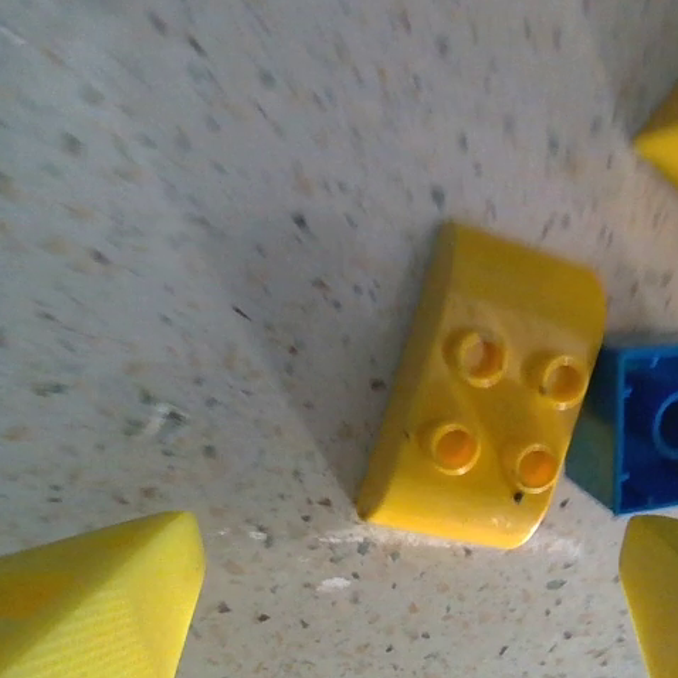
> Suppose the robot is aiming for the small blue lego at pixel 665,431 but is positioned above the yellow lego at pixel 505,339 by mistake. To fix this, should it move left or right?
right
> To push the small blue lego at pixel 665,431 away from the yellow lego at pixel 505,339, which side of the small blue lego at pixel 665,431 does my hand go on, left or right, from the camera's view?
left
